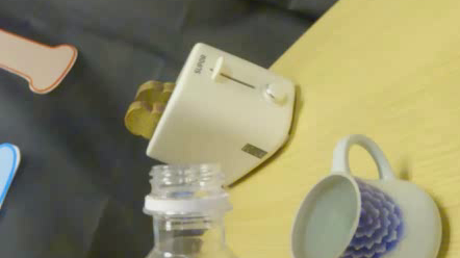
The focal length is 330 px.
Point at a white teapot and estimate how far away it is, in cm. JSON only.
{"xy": [365, 227], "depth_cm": 13.4}
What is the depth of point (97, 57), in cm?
68.1
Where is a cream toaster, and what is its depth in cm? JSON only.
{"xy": [225, 106], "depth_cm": 39.0}
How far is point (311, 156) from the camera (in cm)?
35.1
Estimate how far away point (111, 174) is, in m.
0.602
